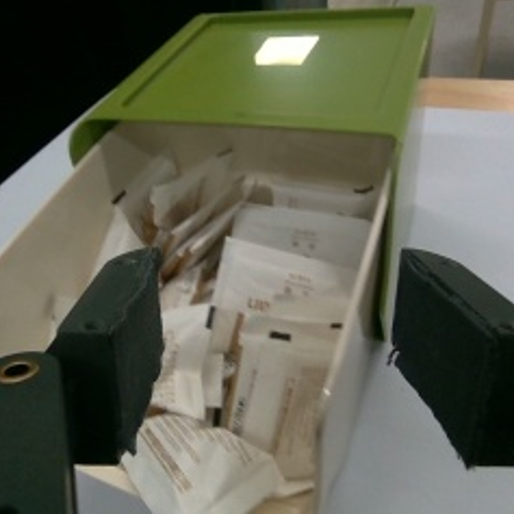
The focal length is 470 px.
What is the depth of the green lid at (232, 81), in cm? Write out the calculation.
Real size ≈ 13.8 cm
Edges: (115, 90), (420, 67)
Size in pixels = sqrt((420 - 115)^2 + (90 - 67)^2) = 306 px
Depth = focal length * real size / size in pixels = 470 * 13.8 / 306 = 21.2 cm
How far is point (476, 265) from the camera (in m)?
0.275
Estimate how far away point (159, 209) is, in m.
0.220
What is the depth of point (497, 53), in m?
1.724
